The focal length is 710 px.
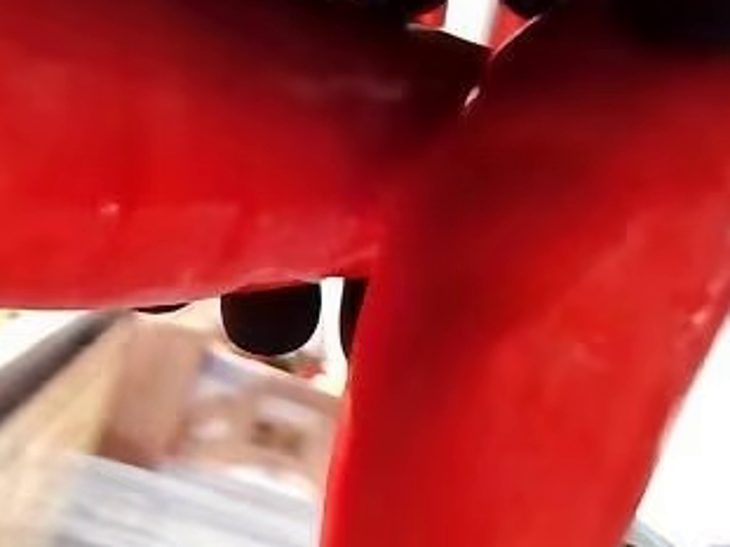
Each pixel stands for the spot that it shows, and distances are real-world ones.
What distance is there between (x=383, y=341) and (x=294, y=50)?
0.04 meters

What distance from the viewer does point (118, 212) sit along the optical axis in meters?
0.07

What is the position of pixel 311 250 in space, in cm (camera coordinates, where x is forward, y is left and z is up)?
(8.8, 0.7, 0.3)

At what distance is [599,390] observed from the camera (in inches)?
3.11

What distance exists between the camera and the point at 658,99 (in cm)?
7.2

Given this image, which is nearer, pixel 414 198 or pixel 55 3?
pixel 55 3

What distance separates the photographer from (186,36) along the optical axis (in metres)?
0.07

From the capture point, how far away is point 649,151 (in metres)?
0.07

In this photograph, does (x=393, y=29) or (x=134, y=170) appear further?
(x=393, y=29)

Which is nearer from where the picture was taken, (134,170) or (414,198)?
(134,170)

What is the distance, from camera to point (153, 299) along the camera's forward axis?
0.08m

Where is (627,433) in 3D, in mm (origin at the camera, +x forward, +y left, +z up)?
(80, -30, -18)

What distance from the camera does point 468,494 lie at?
79 millimetres

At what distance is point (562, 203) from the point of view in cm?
7.3

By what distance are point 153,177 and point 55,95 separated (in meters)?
0.01

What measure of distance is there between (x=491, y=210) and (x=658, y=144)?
0.72 inches

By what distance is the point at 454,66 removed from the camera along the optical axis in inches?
3.67

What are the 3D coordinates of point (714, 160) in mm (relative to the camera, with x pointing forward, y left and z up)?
(71, -34, 11)

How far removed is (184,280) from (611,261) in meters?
0.05

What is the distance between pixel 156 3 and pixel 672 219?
0.177ft

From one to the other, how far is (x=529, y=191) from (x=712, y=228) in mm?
18
